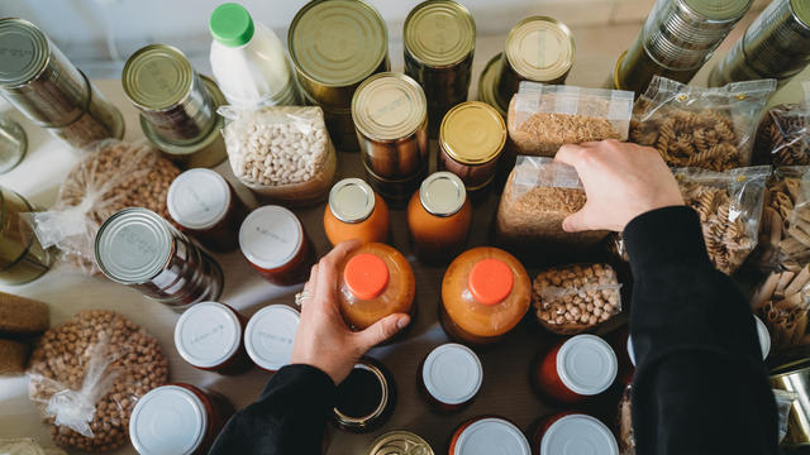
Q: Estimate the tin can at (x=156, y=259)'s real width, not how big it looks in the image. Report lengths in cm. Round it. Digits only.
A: 7
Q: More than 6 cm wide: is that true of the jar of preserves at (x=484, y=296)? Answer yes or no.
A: yes
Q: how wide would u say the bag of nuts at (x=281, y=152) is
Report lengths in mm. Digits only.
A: 98
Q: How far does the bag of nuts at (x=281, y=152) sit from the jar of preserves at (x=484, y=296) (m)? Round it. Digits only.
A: 0.24
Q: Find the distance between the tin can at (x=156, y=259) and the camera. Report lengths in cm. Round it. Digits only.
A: 51
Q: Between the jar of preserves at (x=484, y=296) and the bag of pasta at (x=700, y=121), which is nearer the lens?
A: jar of preserves
